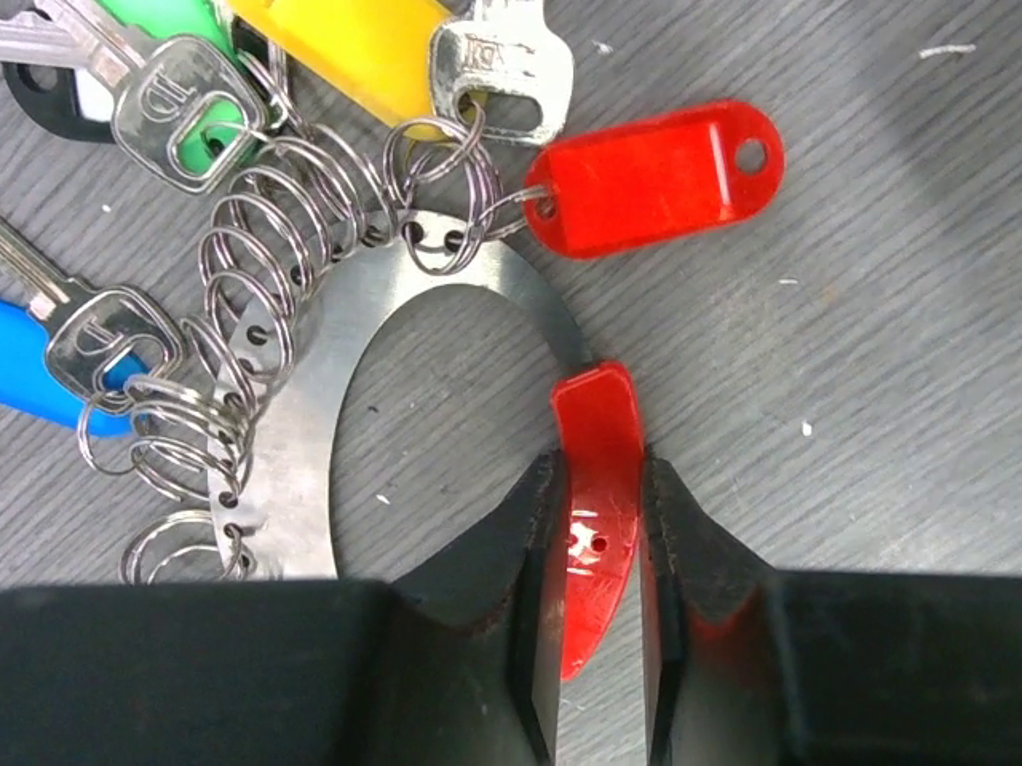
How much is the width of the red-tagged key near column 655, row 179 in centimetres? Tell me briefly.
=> Something like 2.1 cm.
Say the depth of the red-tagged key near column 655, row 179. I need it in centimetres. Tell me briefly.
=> Maybe 12.6 cm.
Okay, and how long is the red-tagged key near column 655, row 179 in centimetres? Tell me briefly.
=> I make the red-tagged key near column 655, row 179 about 4.9 cm.
